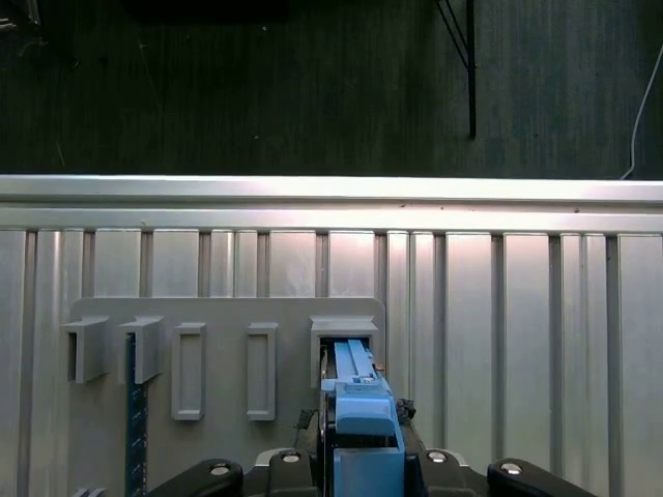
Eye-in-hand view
Could you estimate how far the spot at pixel (151,129) is from the camera? Roughly is fine. Spell it out.
=> One hundred nine centimetres
What distance separates the blue carrier @ (364,414) from the camera? Roughly is fine. Spell it out.
=> Twelve centimetres
Depth-wise, the spot at pixel (34,74) or the spot at pixel (256,353): which comes first?
=> The spot at pixel (256,353)
Which is more close to camera, the spot at pixel (415,235) or the spot at pixel (536,44)?
=> The spot at pixel (415,235)
What is the true 3D distance from the spot at pixel (34,74) to the blue carrier @ (364,414)? Roughly is fine. Spell it out.
=> One hundred thirty-nine centimetres
Does the spot at pixel (535,238) fall at a range of less than 11 centimetres from the camera? True or false?
=> False
What's the distance to the spot at pixel (569,397) from the camera position? Roughly is fine. Spell it out.
=> Twenty-seven centimetres
